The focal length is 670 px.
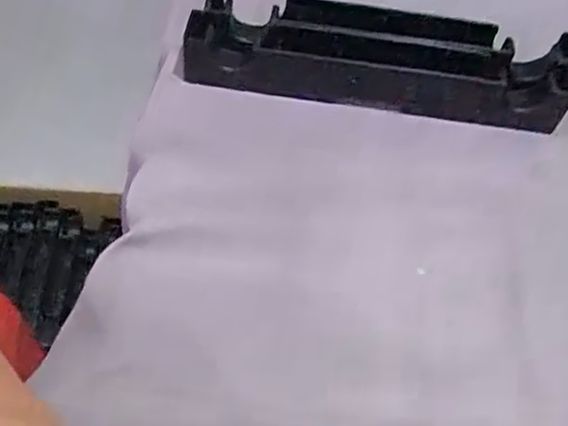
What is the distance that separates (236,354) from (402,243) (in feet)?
0.303

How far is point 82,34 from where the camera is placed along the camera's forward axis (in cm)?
101.1

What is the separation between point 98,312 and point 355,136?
162 millimetres

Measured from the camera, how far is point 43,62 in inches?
46.18

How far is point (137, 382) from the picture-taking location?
0.832 ft

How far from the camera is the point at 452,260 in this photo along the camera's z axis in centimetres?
31.1

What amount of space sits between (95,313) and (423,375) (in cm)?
13.4

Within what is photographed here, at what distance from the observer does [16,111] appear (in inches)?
52.42

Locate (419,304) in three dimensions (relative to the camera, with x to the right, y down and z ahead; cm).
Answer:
(5.8, 3.9, 29.0)

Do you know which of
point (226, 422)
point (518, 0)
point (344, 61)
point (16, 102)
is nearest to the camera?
point (226, 422)

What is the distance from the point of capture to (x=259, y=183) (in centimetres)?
31.6

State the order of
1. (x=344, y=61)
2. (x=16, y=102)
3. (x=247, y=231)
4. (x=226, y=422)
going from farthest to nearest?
(x=16, y=102) → (x=344, y=61) → (x=247, y=231) → (x=226, y=422)

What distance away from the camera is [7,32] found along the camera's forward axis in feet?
3.959

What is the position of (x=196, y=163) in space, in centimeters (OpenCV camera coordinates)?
(-4.2, -2.4, 32.1)

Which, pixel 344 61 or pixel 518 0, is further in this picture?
pixel 518 0

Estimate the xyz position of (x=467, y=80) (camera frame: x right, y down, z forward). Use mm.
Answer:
(95, -69, 359)

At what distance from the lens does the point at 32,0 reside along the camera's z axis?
1.134 meters

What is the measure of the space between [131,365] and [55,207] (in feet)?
1.663

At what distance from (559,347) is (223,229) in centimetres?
15.0

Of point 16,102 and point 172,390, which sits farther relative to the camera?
point 16,102

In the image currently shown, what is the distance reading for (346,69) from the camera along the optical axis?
0.355 meters

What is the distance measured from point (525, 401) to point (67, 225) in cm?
57.2

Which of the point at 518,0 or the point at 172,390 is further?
the point at 518,0
